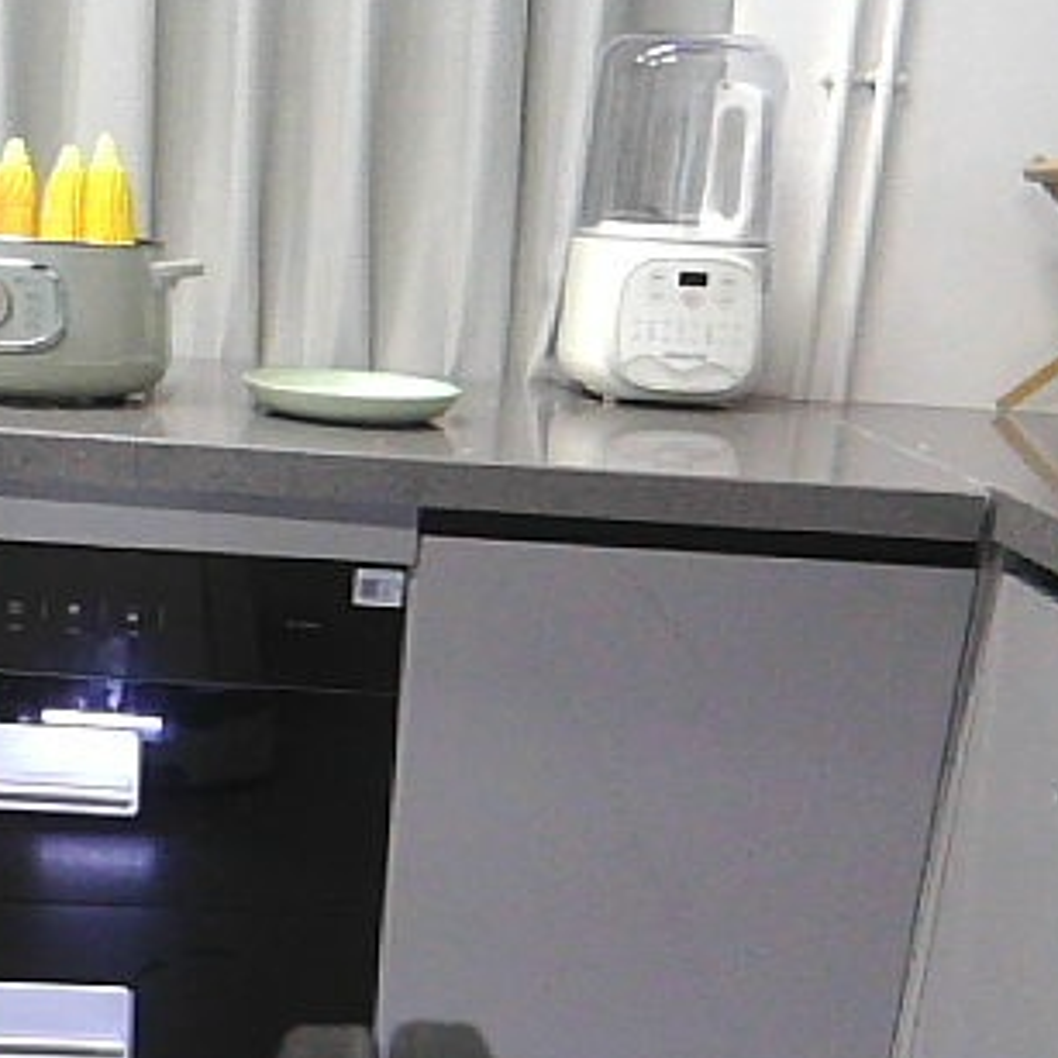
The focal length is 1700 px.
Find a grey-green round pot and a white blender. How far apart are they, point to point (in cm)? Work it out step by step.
Grey-green round pot: at (1, 315), depth ≈ 139.8 cm
White blender: at (670, 260), depth ≈ 171.4 cm
Offset across the image ≈ 61.2 cm
Depth offset = 171.4 - 139.8 = 31.6 cm
Straight-line distance = sqrt(offset across the image^2 + depth offset^2) = sqrt(61.2^2 + 31.6^2) = 68.9 cm
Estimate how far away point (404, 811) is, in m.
1.447
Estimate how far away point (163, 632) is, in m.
1.393
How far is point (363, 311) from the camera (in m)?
1.919
